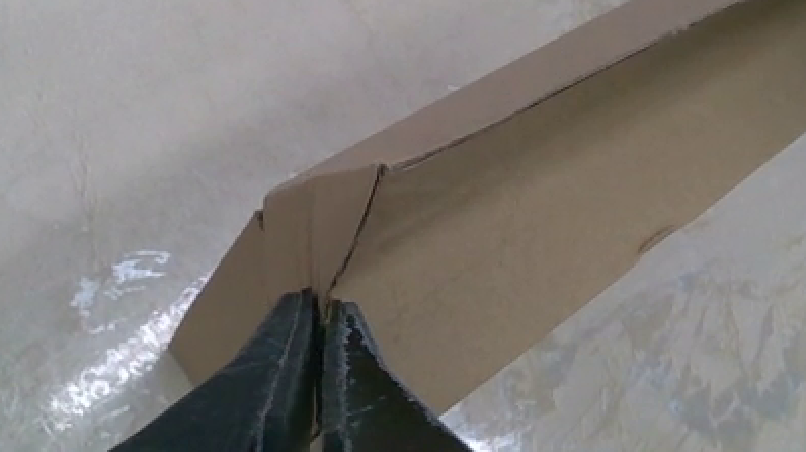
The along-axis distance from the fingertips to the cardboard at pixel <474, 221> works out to 4.9 cm.
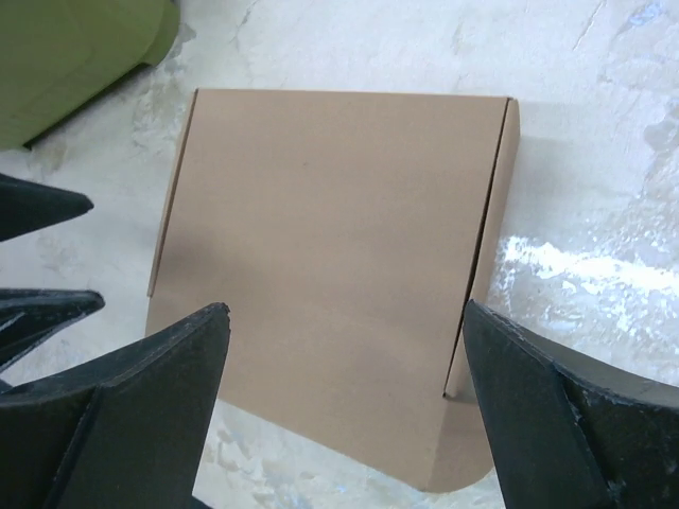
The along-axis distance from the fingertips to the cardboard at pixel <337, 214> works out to 12.3 cm.
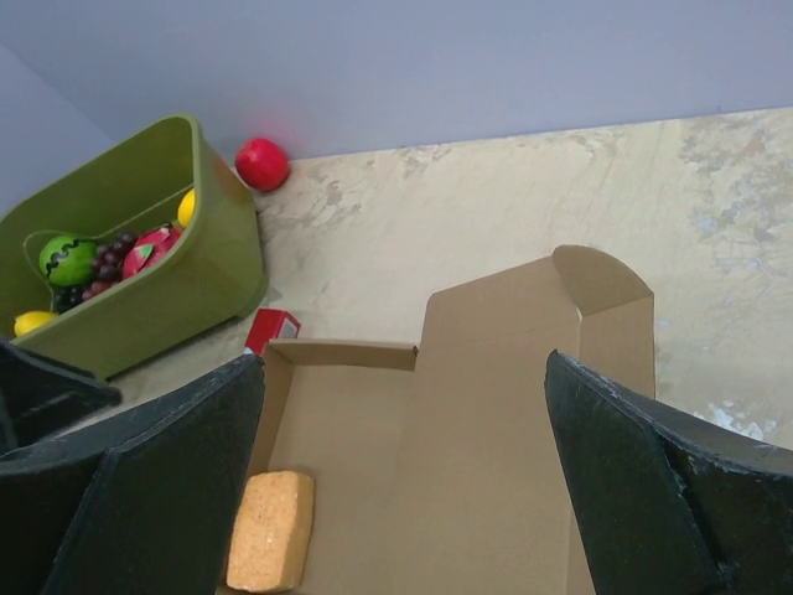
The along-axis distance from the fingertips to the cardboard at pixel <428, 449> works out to 8.7 cm.
